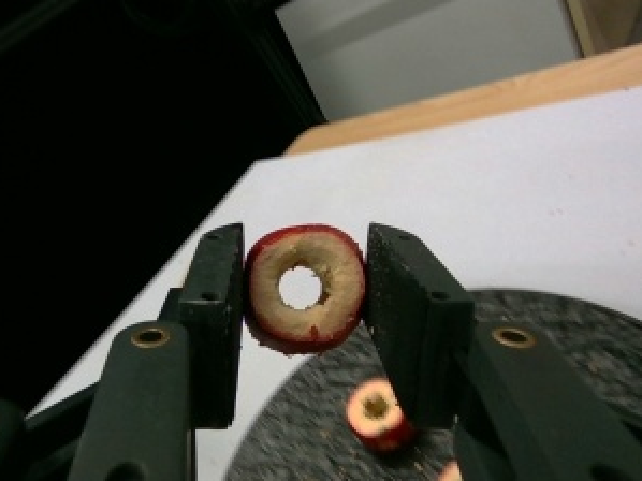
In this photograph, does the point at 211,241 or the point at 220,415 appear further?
the point at 211,241

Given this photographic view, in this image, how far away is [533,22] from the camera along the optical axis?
4.564 ft

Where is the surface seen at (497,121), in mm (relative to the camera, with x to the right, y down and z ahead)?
(138, -94, 385)

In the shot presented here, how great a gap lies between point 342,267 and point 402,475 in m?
0.133

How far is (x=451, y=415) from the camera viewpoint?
80 millimetres

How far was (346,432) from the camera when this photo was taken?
0.739 feet

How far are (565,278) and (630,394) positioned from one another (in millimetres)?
78

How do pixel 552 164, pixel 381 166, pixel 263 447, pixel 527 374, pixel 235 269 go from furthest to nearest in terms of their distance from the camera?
pixel 381 166, pixel 552 164, pixel 263 447, pixel 235 269, pixel 527 374

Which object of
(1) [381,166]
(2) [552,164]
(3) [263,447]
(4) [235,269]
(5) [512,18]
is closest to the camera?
(4) [235,269]

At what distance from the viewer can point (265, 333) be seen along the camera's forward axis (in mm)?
102

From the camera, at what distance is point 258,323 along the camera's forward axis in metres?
0.102

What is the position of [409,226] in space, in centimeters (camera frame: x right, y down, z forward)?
(6.2, -1.0, 34.3)

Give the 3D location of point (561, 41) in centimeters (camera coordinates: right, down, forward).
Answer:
(67.4, -56.2, 139.3)

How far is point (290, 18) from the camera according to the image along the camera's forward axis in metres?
1.748

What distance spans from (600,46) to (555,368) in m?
1.637

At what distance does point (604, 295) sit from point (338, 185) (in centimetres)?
26.6

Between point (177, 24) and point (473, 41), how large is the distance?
92.8 cm

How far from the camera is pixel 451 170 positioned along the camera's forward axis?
0.366m

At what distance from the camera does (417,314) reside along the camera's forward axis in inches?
3.17

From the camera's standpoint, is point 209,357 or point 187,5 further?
point 187,5

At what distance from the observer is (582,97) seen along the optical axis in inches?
13.73

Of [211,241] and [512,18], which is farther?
[512,18]

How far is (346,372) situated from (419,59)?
1.558 meters
